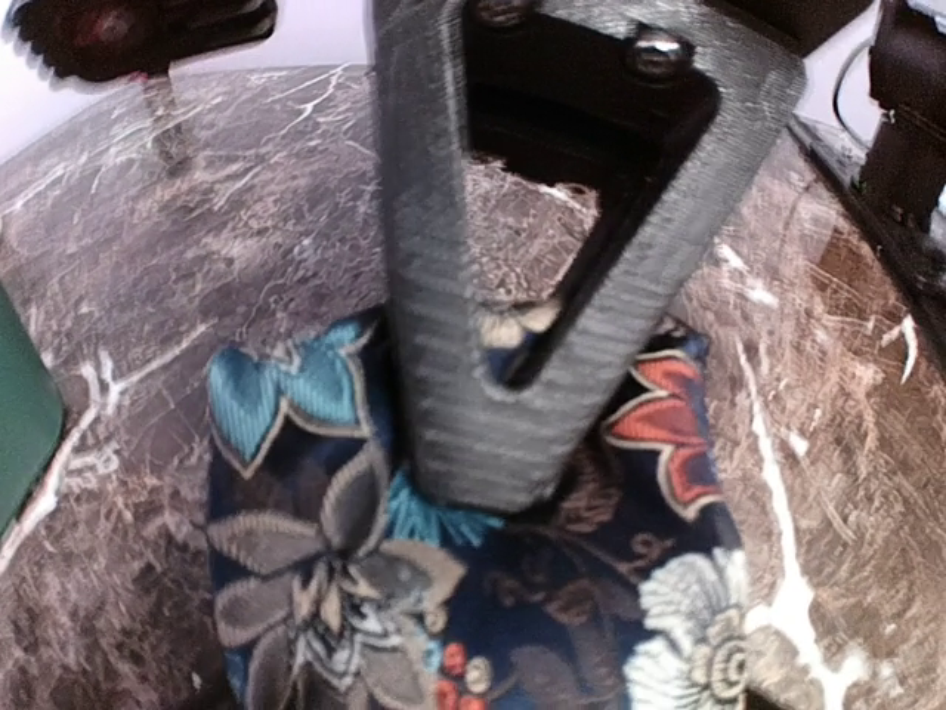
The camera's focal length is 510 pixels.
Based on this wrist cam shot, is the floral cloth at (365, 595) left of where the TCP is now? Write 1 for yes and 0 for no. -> 1
